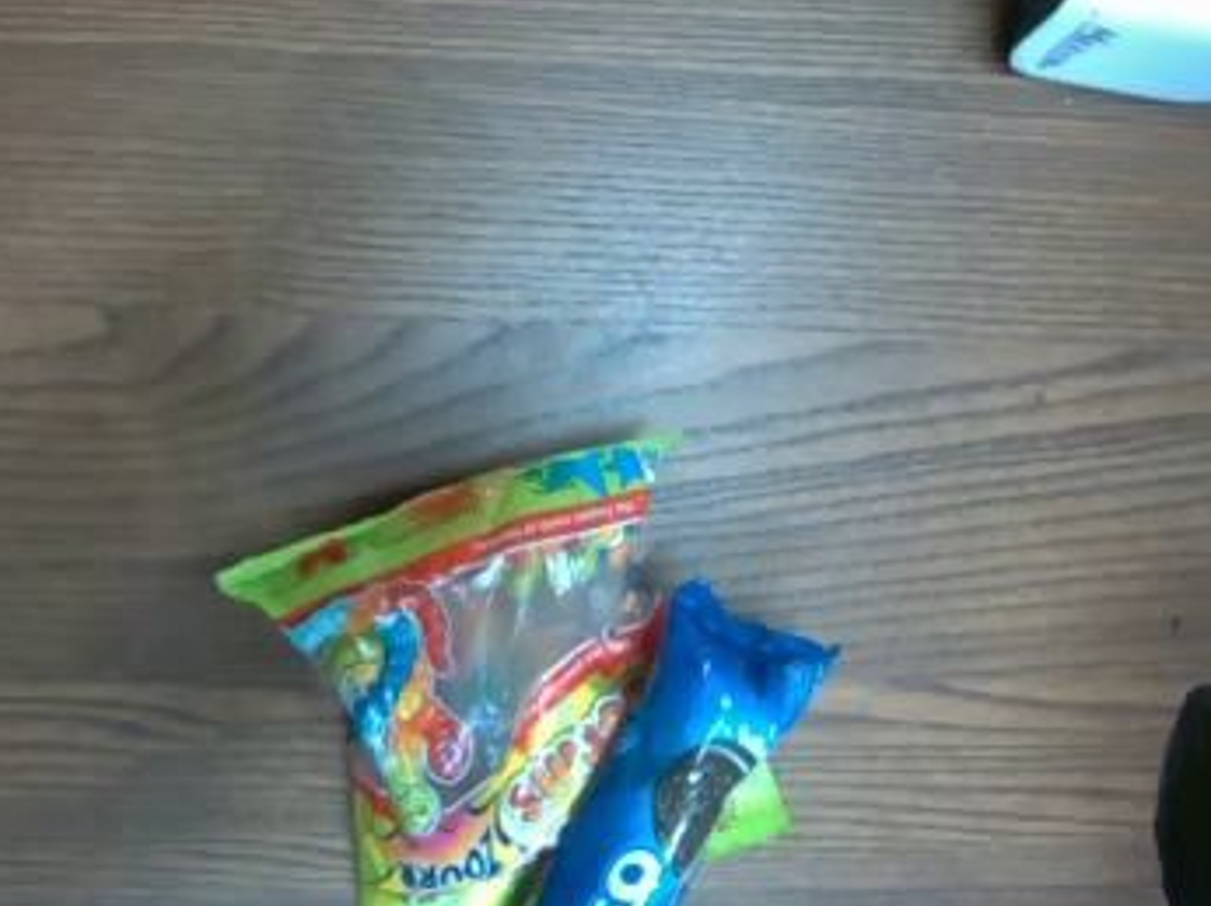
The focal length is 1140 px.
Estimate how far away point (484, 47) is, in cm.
39.1
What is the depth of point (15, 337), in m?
0.372
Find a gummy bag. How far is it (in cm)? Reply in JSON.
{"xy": [467, 606], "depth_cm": 32.9}
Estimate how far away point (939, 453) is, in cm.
40.4
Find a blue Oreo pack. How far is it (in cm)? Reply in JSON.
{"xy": [740, 673], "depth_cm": 34.2}
